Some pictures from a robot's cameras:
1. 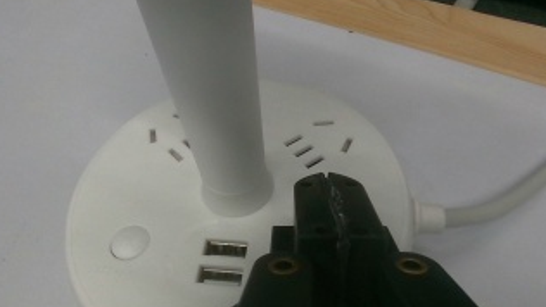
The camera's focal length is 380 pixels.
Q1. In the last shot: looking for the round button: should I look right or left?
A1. Left

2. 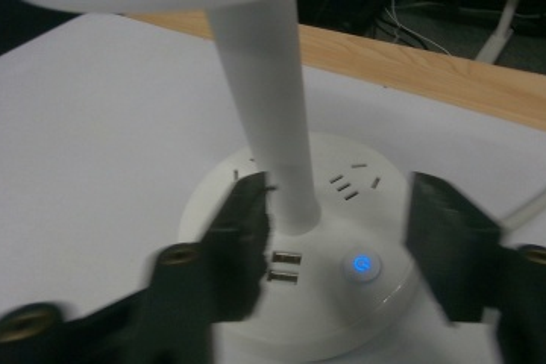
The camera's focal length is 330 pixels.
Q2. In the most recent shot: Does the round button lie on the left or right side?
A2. Right

